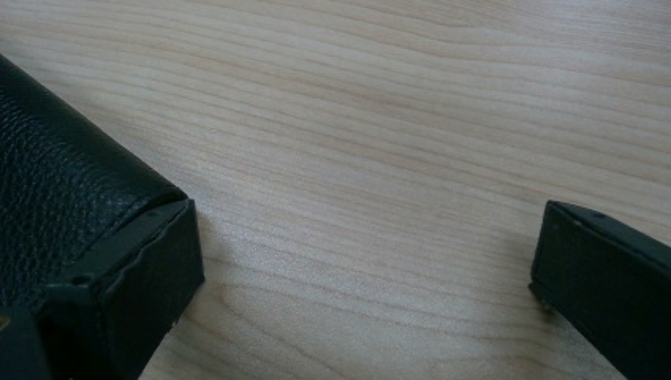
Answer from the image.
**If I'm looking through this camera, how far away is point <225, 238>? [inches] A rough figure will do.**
about 4 inches

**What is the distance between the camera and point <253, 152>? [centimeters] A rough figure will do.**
about 11 centimeters

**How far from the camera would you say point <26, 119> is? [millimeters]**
about 95 millimeters

